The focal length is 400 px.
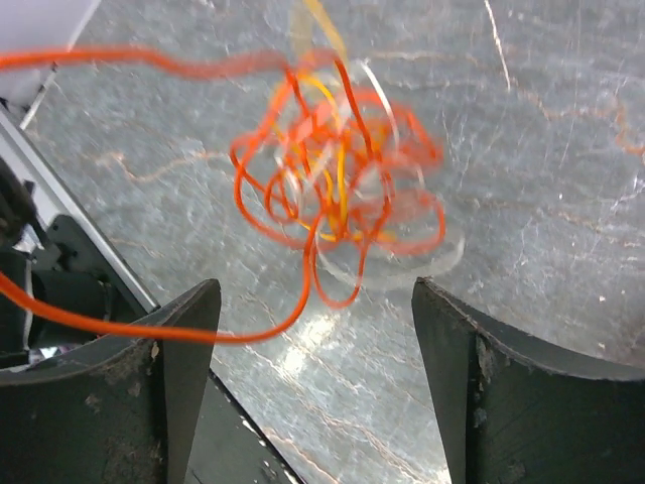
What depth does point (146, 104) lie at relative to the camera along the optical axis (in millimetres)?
364

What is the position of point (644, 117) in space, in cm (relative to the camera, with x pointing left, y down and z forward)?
(-18.5, -7.1, 22.2)

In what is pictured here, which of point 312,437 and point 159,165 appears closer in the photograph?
point 312,437

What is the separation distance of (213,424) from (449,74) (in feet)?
1.003

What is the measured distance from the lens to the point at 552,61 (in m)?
0.243

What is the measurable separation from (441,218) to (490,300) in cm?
6.0

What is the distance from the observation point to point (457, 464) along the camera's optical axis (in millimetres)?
106

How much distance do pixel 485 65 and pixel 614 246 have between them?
138 millimetres

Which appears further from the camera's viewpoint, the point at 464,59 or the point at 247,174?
the point at 247,174

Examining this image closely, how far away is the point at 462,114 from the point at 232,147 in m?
0.178

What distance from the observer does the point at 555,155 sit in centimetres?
23.7

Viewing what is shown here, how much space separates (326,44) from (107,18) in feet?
0.834

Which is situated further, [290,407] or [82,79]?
[82,79]

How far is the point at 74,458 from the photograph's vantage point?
2.49 inches

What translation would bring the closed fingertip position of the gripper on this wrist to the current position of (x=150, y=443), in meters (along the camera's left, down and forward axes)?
(0.037, 0.028, -0.060)

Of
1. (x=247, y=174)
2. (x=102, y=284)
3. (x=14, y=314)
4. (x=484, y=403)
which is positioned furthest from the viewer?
(x=102, y=284)

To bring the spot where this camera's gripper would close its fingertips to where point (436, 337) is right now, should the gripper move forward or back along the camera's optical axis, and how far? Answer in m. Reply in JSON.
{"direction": "back", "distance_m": 0.028}

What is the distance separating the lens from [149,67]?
369mm

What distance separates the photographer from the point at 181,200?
1.102ft

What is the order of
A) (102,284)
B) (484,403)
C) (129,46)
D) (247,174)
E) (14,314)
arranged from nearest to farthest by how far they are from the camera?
(484,403)
(14,314)
(247,174)
(102,284)
(129,46)

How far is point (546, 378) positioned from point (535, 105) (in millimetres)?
231

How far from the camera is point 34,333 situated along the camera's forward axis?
0.284m

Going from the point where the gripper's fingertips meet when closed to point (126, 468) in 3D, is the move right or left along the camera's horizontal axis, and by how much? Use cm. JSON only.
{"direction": "left", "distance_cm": 3.7}

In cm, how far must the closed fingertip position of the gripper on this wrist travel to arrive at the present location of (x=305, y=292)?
13.7

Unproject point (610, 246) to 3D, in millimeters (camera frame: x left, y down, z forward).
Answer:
(-164, 2, 221)

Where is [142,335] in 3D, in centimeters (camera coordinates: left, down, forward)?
(4.3, 2.2, 9.4)

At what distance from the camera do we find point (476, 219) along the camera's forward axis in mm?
249
